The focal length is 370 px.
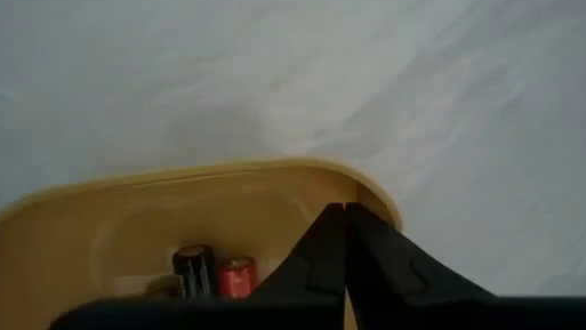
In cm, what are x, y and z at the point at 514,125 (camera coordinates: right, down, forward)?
(11.4, -2.1, 18.4)

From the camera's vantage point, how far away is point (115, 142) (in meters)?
0.14

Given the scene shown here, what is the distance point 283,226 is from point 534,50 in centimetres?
15.6

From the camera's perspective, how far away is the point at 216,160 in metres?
0.15

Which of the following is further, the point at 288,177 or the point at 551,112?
the point at 551,112

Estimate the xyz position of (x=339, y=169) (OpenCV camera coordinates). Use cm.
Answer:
(2.1, 0.2, 16.3)

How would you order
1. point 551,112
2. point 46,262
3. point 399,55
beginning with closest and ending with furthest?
point 46,262
point 399,55
point 551,112

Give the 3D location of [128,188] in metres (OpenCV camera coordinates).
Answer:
(-0.063, 0.009, 0.145)

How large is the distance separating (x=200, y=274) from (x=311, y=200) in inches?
2.12

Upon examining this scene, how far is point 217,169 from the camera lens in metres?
0.15

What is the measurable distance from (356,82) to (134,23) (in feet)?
0.30

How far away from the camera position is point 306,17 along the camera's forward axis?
0.15 meters

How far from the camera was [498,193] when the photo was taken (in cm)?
18.6

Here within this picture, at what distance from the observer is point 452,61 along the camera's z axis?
172 millimetres

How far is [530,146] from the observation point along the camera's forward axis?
18.8cm

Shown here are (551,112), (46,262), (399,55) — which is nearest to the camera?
(46,262)

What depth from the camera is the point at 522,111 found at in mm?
185

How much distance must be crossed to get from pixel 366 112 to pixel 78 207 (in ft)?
0.40

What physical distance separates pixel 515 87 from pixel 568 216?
0.265 feet

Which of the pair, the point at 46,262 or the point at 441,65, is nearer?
the point at 46,262

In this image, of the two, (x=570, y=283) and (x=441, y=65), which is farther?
(x=570, y=283)

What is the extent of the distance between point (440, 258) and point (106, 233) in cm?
15.0

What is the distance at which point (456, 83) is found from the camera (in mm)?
174
